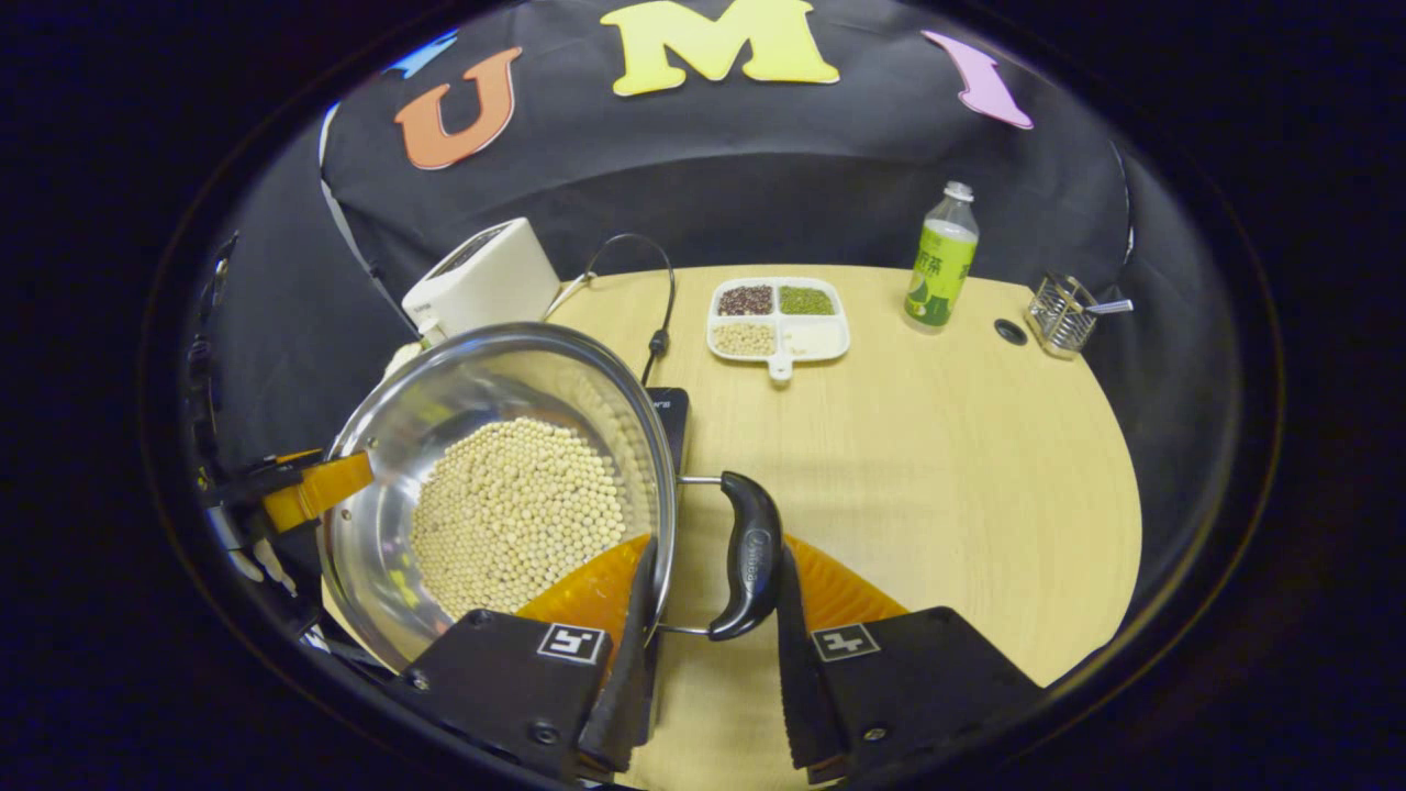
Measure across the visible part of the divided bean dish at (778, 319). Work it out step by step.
Actual size ≈ 16.3 cm
Edge pixels: (706, 329), (849, 329)
Apparent size = 849 - 706 = 143 px
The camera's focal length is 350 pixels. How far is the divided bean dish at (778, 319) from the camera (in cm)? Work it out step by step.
Distance from the camera = focal length × actual size / apparent size = 350 × 16.3 / 143 = 39.9 cm
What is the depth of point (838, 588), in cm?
9.2
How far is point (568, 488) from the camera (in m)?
0.202
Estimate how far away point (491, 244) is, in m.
0.334
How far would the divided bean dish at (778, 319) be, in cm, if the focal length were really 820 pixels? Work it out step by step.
Distance from the camera = focal length × actual size / apparent size = 820 × 16.3 / 143 = 93.5 cm
